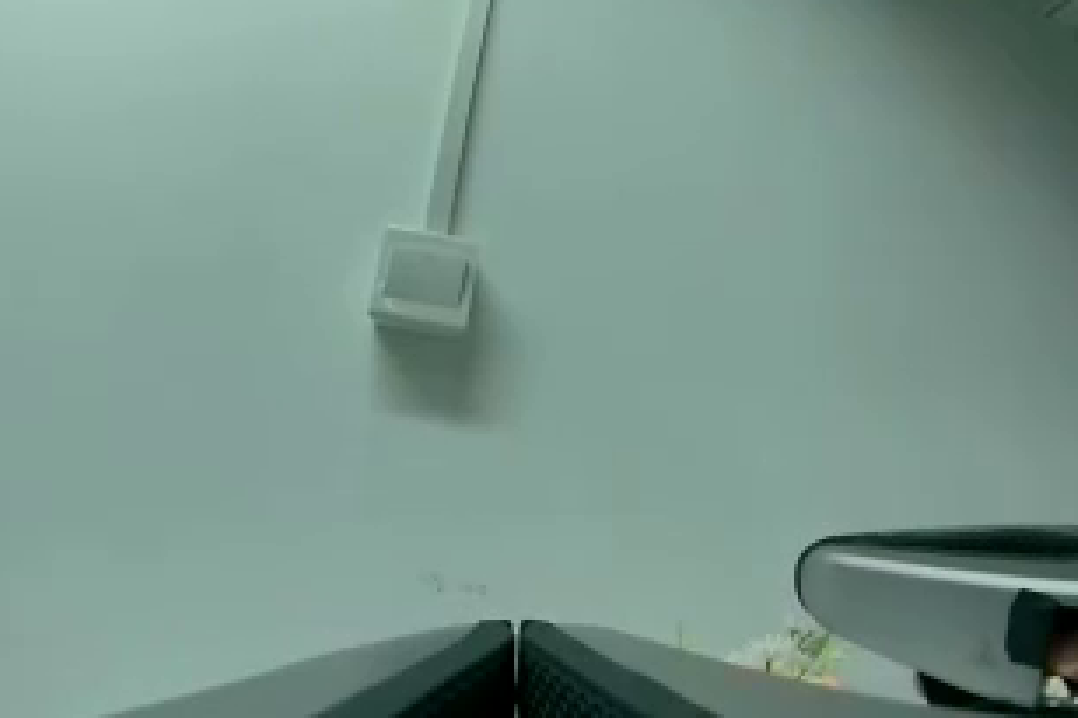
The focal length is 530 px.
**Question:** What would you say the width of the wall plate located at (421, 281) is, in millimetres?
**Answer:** 84 mm.

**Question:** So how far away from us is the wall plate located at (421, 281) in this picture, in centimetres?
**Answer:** 44.7 cm.

